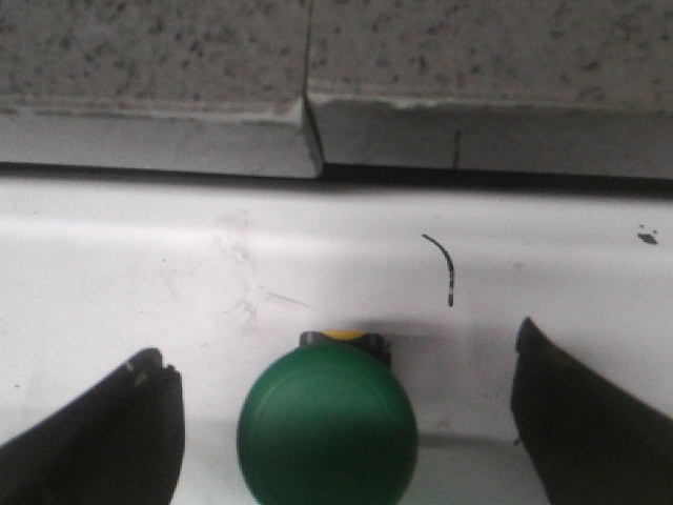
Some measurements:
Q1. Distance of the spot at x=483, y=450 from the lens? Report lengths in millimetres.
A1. 175 mm

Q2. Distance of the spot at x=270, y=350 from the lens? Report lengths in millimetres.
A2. 185 mm

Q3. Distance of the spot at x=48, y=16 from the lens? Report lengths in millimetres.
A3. 107 mm

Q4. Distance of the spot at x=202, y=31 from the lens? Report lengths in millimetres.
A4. 104 mm

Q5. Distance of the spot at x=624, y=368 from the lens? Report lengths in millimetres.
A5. 177 mm

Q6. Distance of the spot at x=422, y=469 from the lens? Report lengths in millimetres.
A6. 175 mm

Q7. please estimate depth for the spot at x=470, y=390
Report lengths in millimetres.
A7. 179 mm

